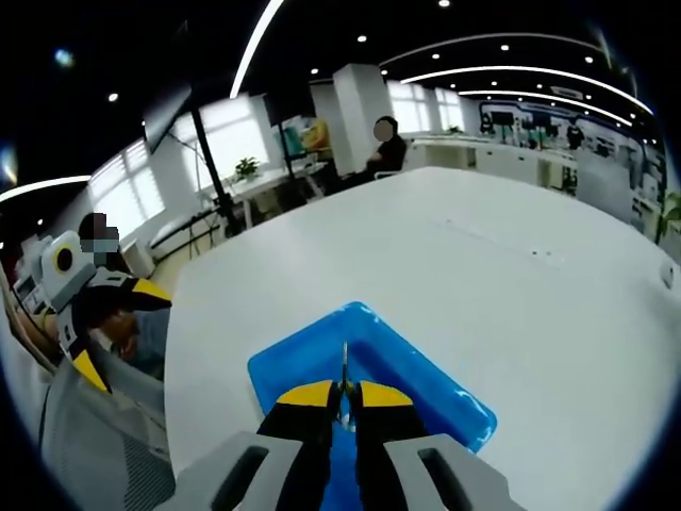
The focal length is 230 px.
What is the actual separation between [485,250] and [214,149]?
4.211 metres

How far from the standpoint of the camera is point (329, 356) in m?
0.220

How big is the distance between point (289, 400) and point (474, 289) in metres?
0.273

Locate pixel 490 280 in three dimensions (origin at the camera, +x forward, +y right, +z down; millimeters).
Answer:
(270, 207, 11)

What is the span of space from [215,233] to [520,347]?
3.886 metres

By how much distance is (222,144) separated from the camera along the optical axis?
3042mm

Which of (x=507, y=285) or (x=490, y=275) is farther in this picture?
(x=490, y=275)

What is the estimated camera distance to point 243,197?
5.833ft

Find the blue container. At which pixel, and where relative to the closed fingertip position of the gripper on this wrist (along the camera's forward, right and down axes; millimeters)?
[426, 389], offset (25, 60, 29)

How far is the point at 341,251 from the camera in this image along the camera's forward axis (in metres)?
0.418

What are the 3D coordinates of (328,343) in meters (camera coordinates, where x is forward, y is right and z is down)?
(0.214, -0.015, 0.070)

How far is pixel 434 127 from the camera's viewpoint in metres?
4.430

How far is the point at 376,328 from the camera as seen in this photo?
0.192 meters

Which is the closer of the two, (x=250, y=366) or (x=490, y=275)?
(x=250, y=366)

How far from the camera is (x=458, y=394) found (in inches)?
4.69

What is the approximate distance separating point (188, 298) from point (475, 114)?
25.624 feet

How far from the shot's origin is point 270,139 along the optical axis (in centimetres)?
342.8
